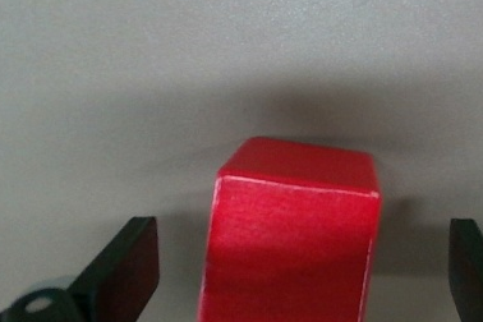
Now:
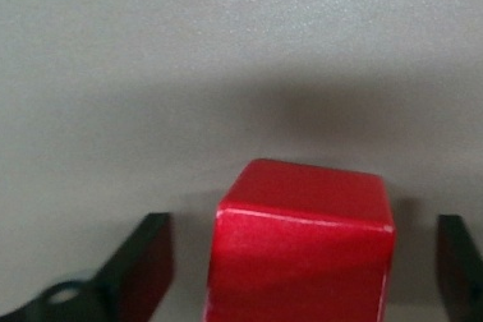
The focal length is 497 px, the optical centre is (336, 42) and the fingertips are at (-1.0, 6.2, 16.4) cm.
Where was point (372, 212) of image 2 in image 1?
[361, 180]
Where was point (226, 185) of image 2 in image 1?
[224, 163]
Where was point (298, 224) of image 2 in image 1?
[291, 190]
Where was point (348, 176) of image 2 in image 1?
[340, 152]
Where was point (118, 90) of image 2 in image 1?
[122, 72]
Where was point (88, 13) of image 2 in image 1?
out of view
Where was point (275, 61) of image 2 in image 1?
[271, 46]
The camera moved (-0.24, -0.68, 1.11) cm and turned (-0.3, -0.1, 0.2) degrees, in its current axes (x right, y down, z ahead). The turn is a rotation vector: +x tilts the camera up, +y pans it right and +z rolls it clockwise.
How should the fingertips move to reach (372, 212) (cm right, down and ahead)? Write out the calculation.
In image 1: (361, 180)
Lens distortion: small
With the camera's turn undone = (361, 180) rotated by (0.3, 0.1, -0.2) degrees = (362, 177)
Disparity in y = 177 - 212 = -35 px
Pixels from centre = 177 - 42 = 135 px
Depth = (focal length * move down - pixels from centre * move ahead) / disparity = (497 * (-0.68) - 135 * 1.11) / (-35) = (-337.96 - 149.85) / (-35) = -487.81 / (-35) = 13.9 cm
Right of the camera = (x - centre x) * depth / focal length = (372 - 336) * 13.9 / 497 = 1.0 cm
Down from the camera = (y - centre y) * depth / focal length = (212 - 42) * 13.9 / 497 = 4.8 cm
From the fingertips = (right, down, depth) - fingertips = (1.0, 4.8, 13.9) - (-1.0, 6.2, 16.4) = (2.0, -1.4, -2.5) cm
Is that point where the fingertips would close? maybe
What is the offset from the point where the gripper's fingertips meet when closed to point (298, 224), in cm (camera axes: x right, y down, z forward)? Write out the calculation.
In image 1: (291, 190)
Lens distortion: small
With the camera's turn undone = (291, 190) rotated by (0.3, 0.1, -0.2) degrees = (292, 187)
Disparity in y = 187 - 224 = -37 px
Pixels from centre = 187 - 42 = 145 px
Depth = (focal length * move down - pixels from centre * move ahead) / disparity = (497 * (-0.68) - 145 * 1.11) / (-37) = (-337.96 - 160.95) / (-37) = -498.91 / (-37) = 13.5 cm
Right of the camera = (x - centre x) * depth / focal length = (298 - 336) * 13.5 / 497 = -1.0 cm
Down from the camera = (y - centre y) * depth / focal length = (224 - 42) * 13.5 / 497 = 4.9 cm
From the fingertips = (right, down, depth) - fingertips = (-1.0, 4.9, 13.5) - (-1.0, 6.2, 16.4) = (0.0, -1.3, -2.9) cm
Is that point where the fingertips would close? maybe
